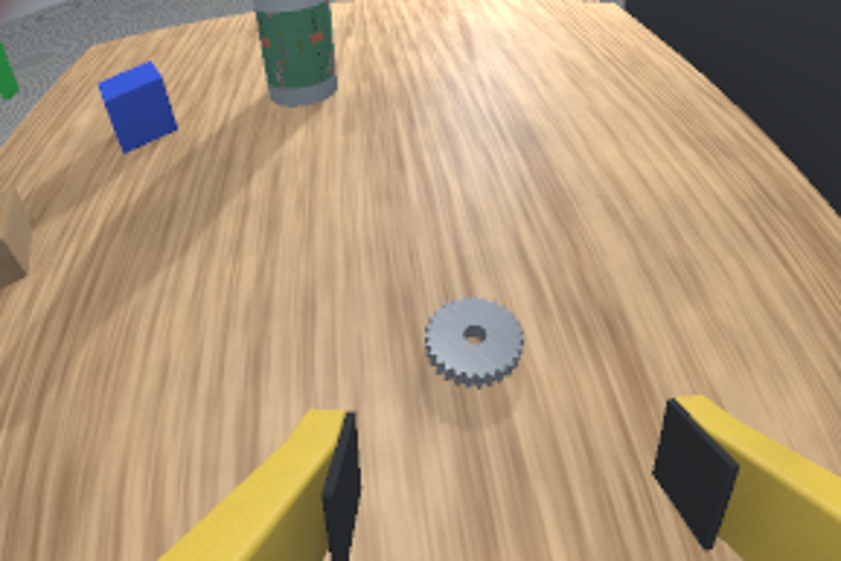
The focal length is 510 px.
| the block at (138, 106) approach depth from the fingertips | 20.4 centimeters |
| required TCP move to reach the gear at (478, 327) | left: 0.1 centimeters; up: 0.5 centimeters; forward: 8.6 centimeters |
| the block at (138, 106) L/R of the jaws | left |
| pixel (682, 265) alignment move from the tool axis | right: 11.0 centimeters; up: 2.3 centimeters |
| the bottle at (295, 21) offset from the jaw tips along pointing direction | 21.4 centimeters |
